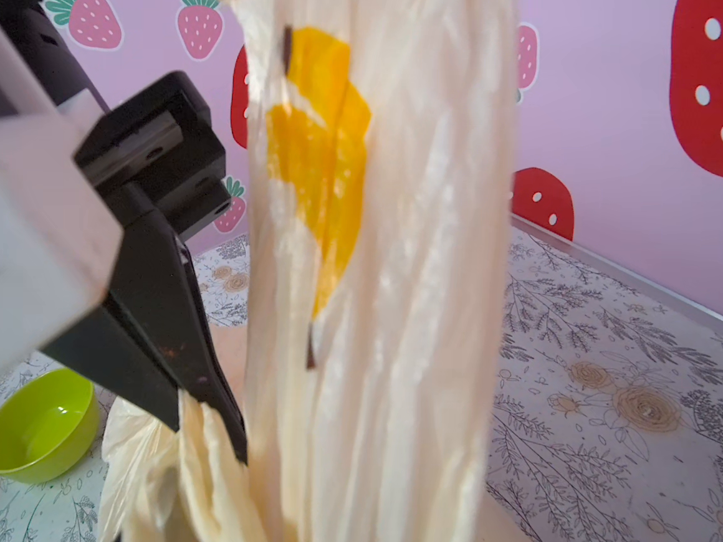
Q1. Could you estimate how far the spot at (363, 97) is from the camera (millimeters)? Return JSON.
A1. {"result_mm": 64}

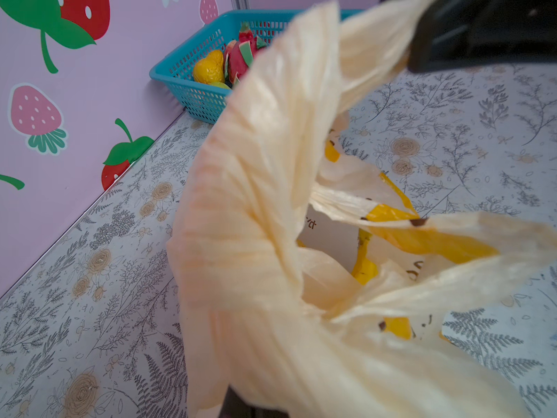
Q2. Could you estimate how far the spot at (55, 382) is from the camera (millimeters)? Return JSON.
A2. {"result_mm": 256}

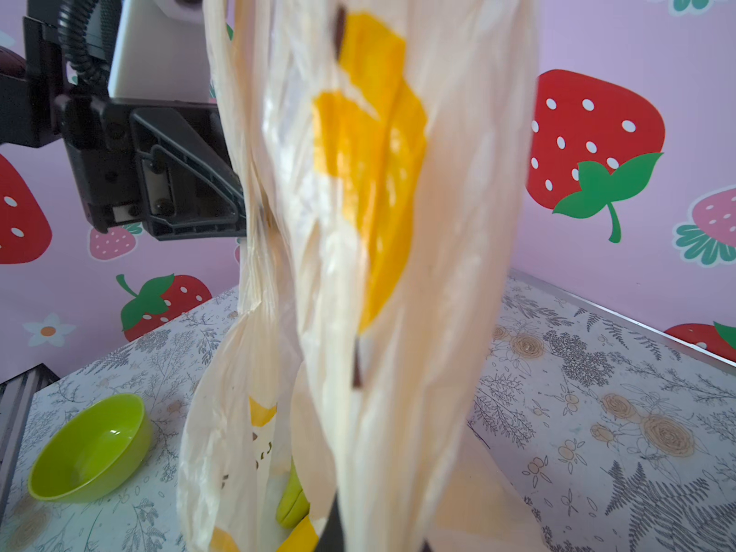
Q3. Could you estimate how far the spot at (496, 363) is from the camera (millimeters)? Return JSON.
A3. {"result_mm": 399}

